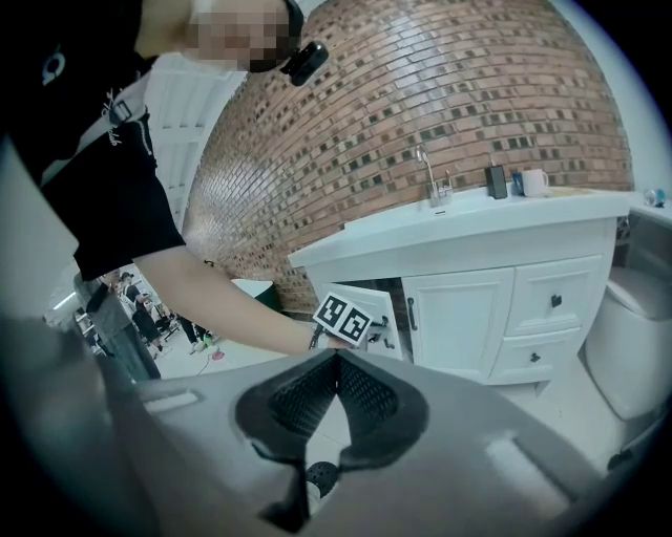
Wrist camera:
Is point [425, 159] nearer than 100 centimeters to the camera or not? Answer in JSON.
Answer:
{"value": true}
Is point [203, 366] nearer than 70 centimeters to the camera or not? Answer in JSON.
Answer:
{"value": false}
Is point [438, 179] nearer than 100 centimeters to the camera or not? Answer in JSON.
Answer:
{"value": true}
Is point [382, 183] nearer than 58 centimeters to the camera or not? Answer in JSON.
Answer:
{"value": false}
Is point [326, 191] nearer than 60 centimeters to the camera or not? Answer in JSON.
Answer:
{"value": false}
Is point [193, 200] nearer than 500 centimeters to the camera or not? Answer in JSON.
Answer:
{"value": true}
